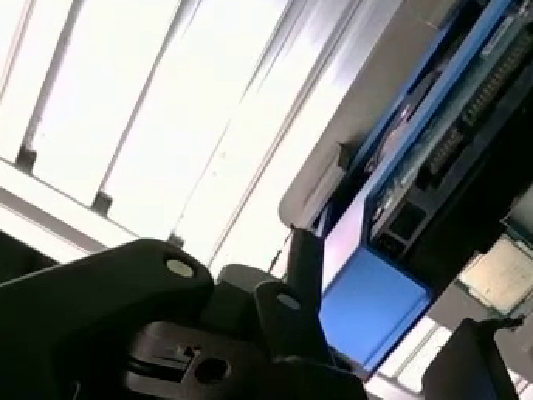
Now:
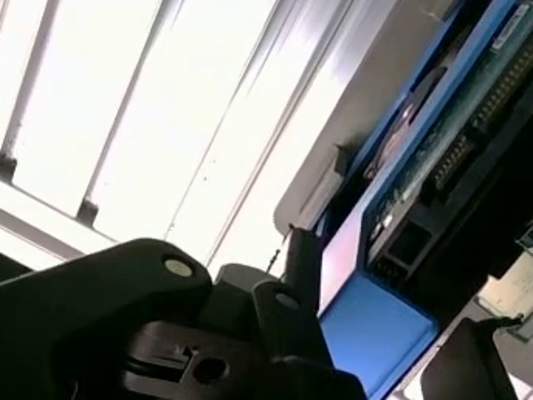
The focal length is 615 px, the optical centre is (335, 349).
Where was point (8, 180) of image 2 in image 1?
[28, 171]
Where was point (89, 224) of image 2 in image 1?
[103, 213]
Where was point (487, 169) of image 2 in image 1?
[475, 157]
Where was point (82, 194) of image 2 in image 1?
[98, 186]
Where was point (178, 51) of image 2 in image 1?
[193, 53]
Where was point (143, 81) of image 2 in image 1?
[159, 80]
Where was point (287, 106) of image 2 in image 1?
[293, 105]
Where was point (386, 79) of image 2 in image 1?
[386, 83]
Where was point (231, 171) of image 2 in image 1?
[239, 165]
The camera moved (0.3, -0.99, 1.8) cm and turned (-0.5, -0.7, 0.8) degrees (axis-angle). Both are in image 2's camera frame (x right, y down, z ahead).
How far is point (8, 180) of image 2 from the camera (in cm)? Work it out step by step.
In image 1: (28, 171)
Lens distortion: small
Without the rotation = (28, 171) rotated by (0.5, 0.7, -0.8) degrees = (34, 171)
Shift in x = 34 - 8 = 26 px
Pixels from centre = 34 - 335 = -301 px
Depth = (focal length * move right - pixels from centre * move ahead) / shift = (615 * 0.3 - (-301) * 1.8) / 26 = (184.5 - (-541.8)) / 26 = 726.3 / 26 = 27.9 cm
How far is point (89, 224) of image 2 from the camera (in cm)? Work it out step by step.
In image 1: (103, 213)
Lens distortion: small
Without the rotation = (103, 213) rotated by (0.5, 0.7, -0.8) degrees = (109, 211)
Shift in x = 109 - 89 = 20 px
Pixels from centre = 109 - 335 = -226 px
Depth = (focal length * move right - pixels from centre * move ahead) / shift = (615 * 0.3 - (-226) * 1.8) / 20 = (184.5 - (-406.8)) / 20 = 591.3 / 20 = 29.6 cm
